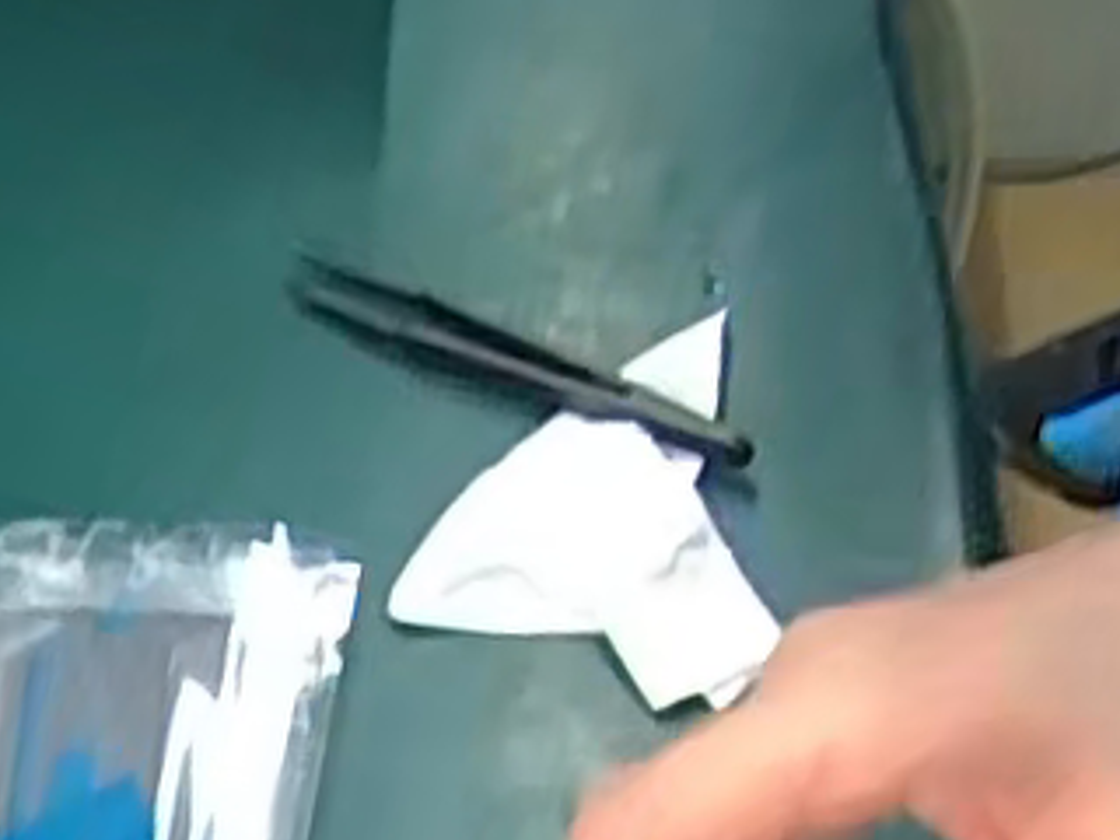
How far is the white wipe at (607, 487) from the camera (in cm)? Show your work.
Edge pixels: (717, 309), (717, 711)
Physical span parallel to the image plane: about 8.1 cm
Span in pixels = 711 - 309 = 402 px
Focal length: about 2080 px
Distance = focal length * physical span / span in pixels = 2080 * 8.1 / 402 = 41.9 cm
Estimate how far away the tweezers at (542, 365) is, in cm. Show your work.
Edge pixels: (292, 274), (750, 465)
Physical span parallel to the image plane: about 10.4 cm
Span in pixels = sqrt((750 - 292)^2 + (465 - 274)^2) = 496 px
Distance = focal length * physical span / span in pixels = 2080 * 10.4 / 496 = 43.6 cm
